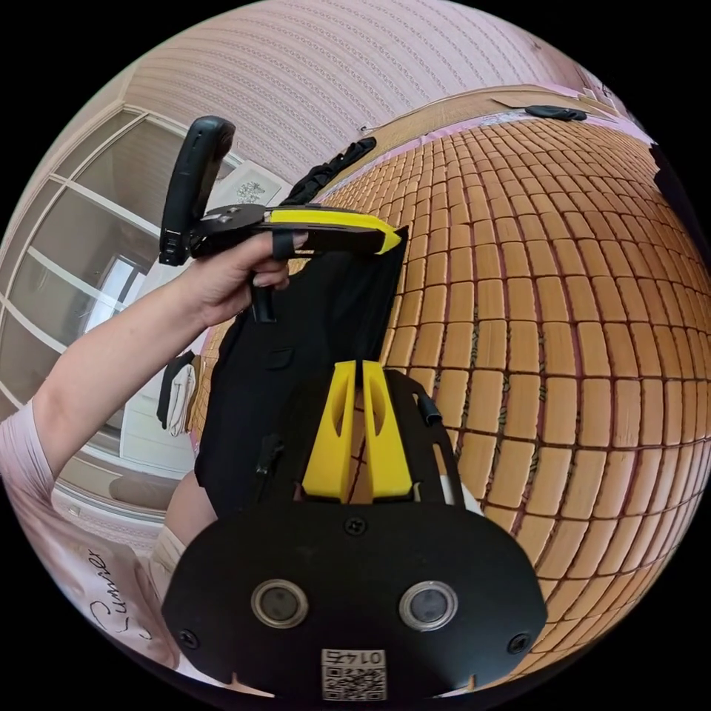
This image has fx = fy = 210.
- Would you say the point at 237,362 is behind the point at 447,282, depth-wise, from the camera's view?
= yes
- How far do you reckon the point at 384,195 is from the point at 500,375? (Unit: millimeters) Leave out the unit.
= 355
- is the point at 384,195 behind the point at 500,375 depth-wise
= yes
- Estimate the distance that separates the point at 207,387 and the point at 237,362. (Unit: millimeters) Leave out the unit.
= 330
